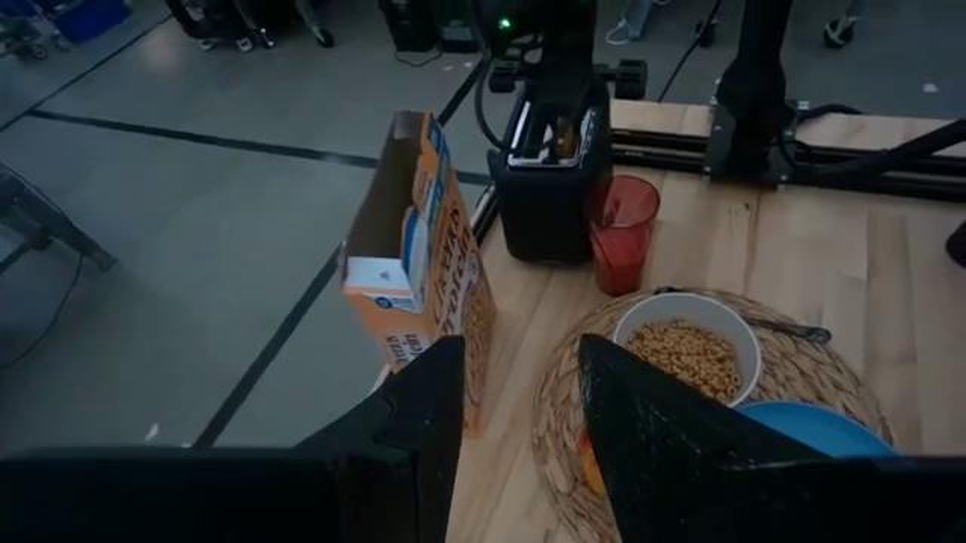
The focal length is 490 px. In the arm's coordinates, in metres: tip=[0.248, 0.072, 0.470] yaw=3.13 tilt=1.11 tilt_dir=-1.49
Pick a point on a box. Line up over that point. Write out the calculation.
Box: at (414, 273)
Going straight down, the gripper lands: below the image
Gap right in the image ≈ -0.094 m
Gap up in the image ≈ 0.188 m
Image right, in the arm's axes = (cos(yaw), sin(yaw)) = (cos(3.13), sin(3.13)) = (-1.000, 0.012)
Image up, in the arm's axes = (-sin(yaw), cos(yaw)) = (-0.012, -1.000)
Move = gap right × image right + gap up × image up = -0.094 × (-1.000, 0.012) + 0.188 × (-0.012, -1.000) = (0.092, -0.189) m
Goal = tip + move = (0.248, 0.072) + (0.092, -0.189) = (0.340, -0.117) m
Distance to move = √(0.092² + (-0.189)²) = 0.210 m
Lined up already (within 0.02 m)? 0.210 ≥ 0.02, so no
